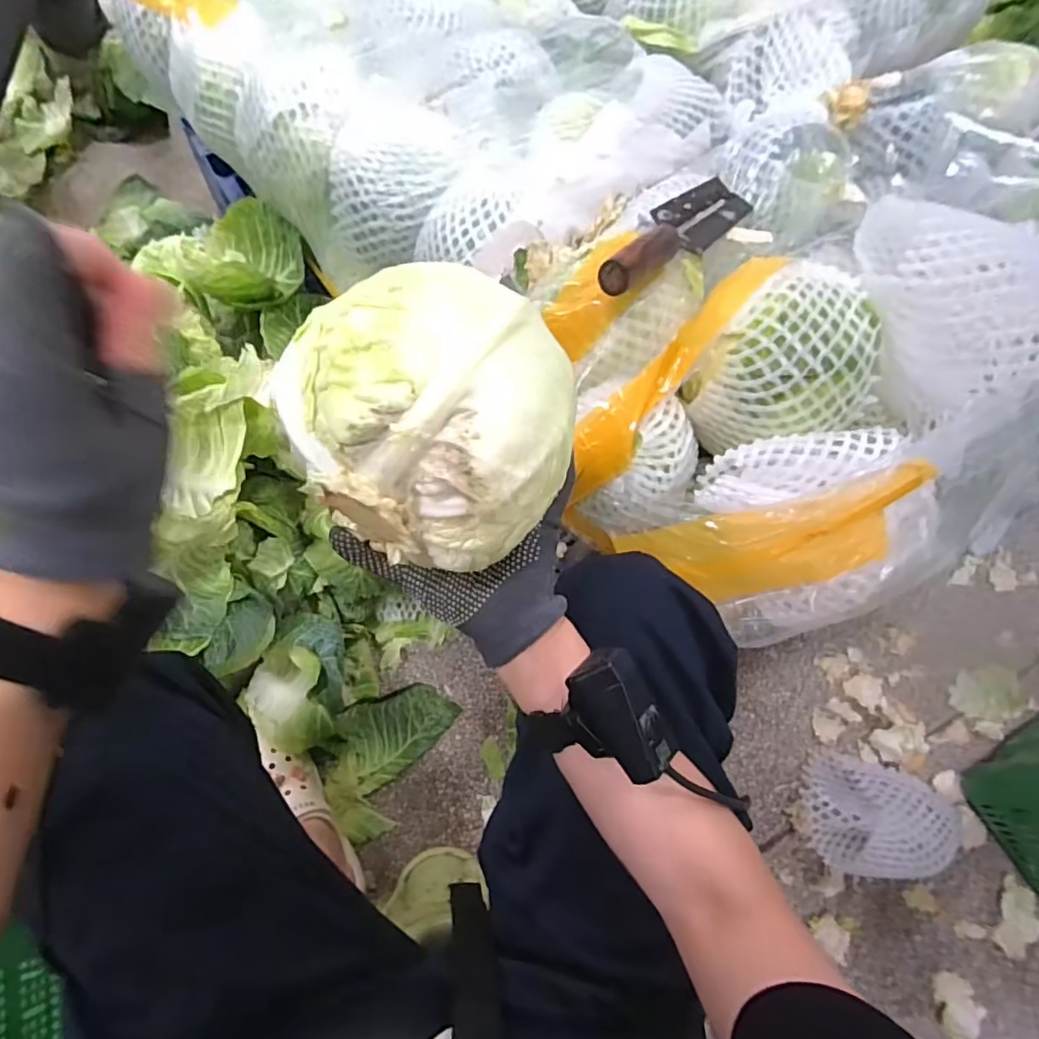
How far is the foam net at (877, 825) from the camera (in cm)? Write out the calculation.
Edge pixels: (795, 801), (960, 847)
True size across the view ≈ 22.0 cm
Apparent size = √((960 − 795)² + (847 − 801)²) = 171 px
Focal length ≈ 570 px
Depth = focal length × true size ÷ apparent size = 570 × 22.0 ÷ 171 = 73.3 cm
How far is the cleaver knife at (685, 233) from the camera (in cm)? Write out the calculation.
Edge pixels: (598, 284), (747, 201)
True size across the view ≈ 15.6 cm
Apparent size = √((747 − 598)² + (284 − 201)²) = 171 px
Depth = focal length × true size ÷ apparent size = 570 × 15.6 ÷ 171 = 52.0 cm
